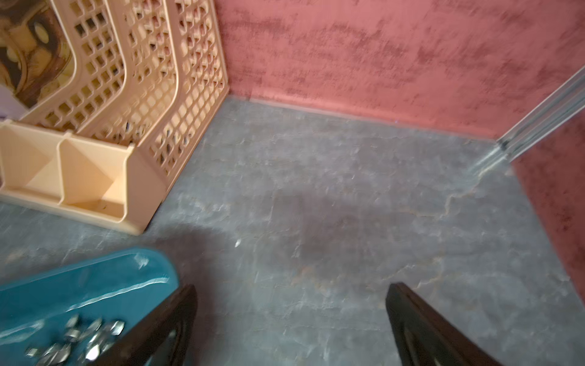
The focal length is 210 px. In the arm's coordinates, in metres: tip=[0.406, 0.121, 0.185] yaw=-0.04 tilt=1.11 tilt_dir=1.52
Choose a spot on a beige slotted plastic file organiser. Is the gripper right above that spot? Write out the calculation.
Beige slotted plastic file organiser: at (96, 153)
Going straight down, the gripper lands at: (285, 325)
Error right in the image ≈ -0.233 m
Error up in the image ≈ 0.154 m
Image right, in the arm's axes = (cos(yaw), sin(yaw)) = (cos(-0.04), sin(-0.04)) = (0.999, -0.040)
Image up, in the arm's axes = (-sin(yaw), cos(yaw)) = (0.040, 0.999)
Move = error right × image right + error up × image up = -0.233 × (0.999, -0.040) + 0.154 × (0.040, 0.999) = (-0.227, 0.163) m
New position = tip + move = (0.406, 0.121) + (-0.227, 0.163) = (0.179, 0.284) m
Length of the move = √((-0.227)² + 0.163²) = 0.279 m
Lined up (within 0.02 m)? 0.279 ≥ 0.02, so no
